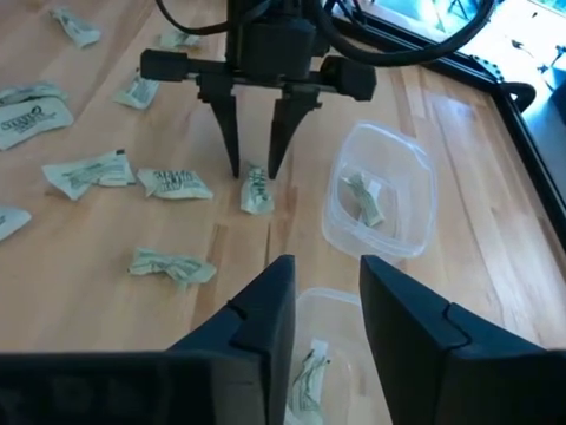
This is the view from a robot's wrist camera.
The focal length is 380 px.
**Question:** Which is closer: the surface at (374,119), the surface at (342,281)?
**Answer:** the surface at (342,281)

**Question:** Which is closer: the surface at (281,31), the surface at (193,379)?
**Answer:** the surface at (193,379)

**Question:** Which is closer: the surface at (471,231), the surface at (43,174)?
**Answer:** the surface at (43,174)

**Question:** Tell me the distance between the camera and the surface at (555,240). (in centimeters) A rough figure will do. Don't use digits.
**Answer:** forty-four centimetres

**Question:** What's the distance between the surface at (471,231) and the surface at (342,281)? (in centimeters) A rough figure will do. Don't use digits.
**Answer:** eighteen centimetres

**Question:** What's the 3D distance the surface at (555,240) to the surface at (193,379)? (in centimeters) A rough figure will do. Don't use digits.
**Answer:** fifty-three centimetres

